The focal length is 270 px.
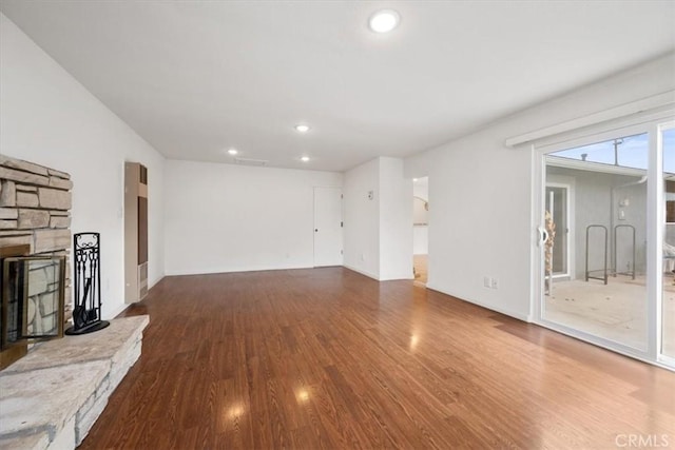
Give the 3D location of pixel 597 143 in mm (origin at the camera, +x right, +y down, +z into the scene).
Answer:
(2478, -774, 2539)

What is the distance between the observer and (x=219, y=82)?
240cm

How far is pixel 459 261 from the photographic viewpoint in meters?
4.00

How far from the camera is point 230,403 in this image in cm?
168

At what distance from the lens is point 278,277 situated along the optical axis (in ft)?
17.8

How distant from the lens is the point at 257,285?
15.7ft

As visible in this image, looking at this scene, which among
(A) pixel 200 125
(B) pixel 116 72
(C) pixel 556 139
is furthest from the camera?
(A) pixel 200 125

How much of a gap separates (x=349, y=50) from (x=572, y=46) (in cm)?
158

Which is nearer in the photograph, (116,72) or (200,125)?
(116,72)

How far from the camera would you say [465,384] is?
6.19 feet

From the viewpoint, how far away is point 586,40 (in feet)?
6.00

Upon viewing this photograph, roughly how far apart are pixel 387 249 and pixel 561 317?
2765 millimetres

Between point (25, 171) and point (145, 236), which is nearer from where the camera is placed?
point (25, 171)

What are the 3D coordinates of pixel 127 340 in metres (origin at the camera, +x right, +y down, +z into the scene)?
(-1.48, 0.82, 1.88)

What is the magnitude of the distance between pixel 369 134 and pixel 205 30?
8.18ft

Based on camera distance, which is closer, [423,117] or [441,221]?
[423,117]

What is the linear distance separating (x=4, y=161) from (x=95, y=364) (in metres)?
1.25

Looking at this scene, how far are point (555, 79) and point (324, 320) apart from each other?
323 centimetres

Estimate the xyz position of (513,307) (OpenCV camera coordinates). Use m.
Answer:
(2.12, 0.99, 3.21)

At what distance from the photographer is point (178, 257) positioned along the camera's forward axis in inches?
219

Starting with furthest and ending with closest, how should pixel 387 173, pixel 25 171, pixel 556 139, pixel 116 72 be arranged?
pixel 387 173 → pixel 556 139 → pixel 116 72 → pixel 25 171

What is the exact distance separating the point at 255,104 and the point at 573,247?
377cm

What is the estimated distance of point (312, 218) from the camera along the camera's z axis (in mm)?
6539
